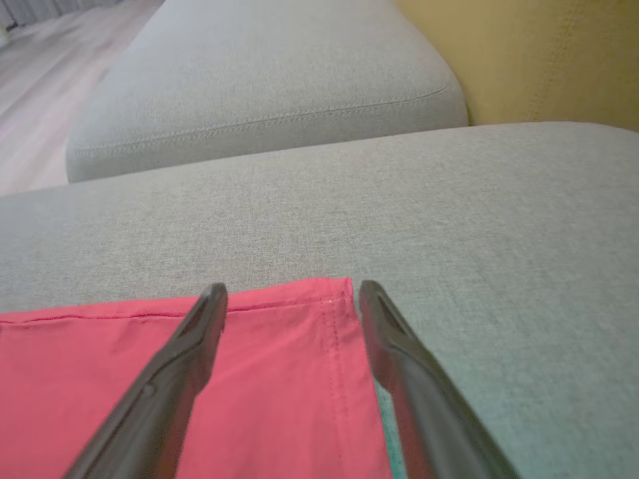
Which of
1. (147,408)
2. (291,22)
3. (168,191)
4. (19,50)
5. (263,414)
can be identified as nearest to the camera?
(147,408)

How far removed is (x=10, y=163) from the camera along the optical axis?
42.02 inches

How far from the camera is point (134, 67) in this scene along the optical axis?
0.50m

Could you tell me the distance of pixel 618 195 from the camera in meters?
0.22

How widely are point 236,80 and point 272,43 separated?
100 millimetres

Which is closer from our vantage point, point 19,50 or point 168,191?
point 168,191

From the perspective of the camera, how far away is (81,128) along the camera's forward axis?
1.366 ft

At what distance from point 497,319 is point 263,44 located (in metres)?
0.48

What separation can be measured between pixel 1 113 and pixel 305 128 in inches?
71.61

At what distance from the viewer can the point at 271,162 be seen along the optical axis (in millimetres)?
277

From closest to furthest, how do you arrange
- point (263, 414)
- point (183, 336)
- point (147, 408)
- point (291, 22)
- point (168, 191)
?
point (147, 408) → point (183, 336) → point (263, 414) → point (168, 191) → point (291, 22)

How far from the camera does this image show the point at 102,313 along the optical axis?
0.517 feet

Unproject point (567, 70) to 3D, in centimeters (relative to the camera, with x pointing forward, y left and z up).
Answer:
(35.6, -24.9, 17.0)

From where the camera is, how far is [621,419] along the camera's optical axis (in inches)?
4.93

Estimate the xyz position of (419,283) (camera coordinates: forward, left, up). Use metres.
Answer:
(0.170, -0.050, -0.023)

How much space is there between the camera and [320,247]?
190mm

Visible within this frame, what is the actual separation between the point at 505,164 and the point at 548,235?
7.4 centimetres

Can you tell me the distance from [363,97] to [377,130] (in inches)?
1.62

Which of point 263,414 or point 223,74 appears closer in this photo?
point 263,414

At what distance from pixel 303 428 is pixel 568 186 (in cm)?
22.5

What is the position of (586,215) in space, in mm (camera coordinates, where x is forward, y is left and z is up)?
(205, -157, 14)

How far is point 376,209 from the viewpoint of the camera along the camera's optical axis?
214mm

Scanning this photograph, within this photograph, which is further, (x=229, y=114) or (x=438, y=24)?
(x=438, y=24)
